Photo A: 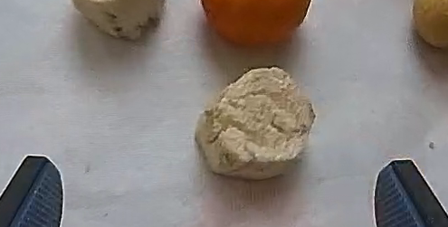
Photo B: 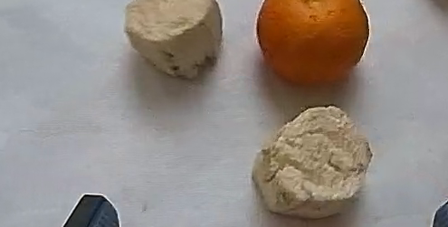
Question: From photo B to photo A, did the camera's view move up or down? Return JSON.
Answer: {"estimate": "down"}

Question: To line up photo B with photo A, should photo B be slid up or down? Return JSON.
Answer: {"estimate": "up"}

